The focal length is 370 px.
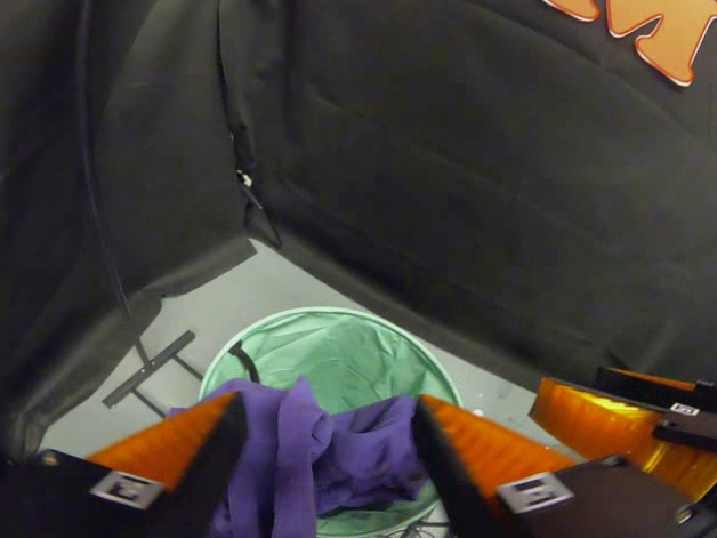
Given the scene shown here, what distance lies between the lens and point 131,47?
45.6 centimetres

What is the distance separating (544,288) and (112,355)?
39.81 inches

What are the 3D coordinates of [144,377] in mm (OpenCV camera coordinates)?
(-456, 276, 661)

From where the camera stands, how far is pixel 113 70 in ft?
1.49

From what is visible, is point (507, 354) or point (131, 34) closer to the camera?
point (131, 34)

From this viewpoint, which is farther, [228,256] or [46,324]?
[228,256]

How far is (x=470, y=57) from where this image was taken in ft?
1.69

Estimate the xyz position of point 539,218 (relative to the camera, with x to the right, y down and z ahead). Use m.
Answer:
(0.370, -0.110, 0.674)

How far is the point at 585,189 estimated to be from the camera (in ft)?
1.95

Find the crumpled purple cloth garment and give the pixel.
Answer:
(304, 468)

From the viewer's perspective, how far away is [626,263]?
0.65 m

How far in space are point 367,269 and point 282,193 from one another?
0.31 metres

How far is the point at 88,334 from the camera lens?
620 millimetres

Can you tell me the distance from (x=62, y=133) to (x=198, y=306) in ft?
1.73

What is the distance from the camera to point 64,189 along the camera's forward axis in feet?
1.51

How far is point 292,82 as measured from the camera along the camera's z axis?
2.212ft

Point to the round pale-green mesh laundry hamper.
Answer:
(338, 359)

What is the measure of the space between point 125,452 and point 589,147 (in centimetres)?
74.4
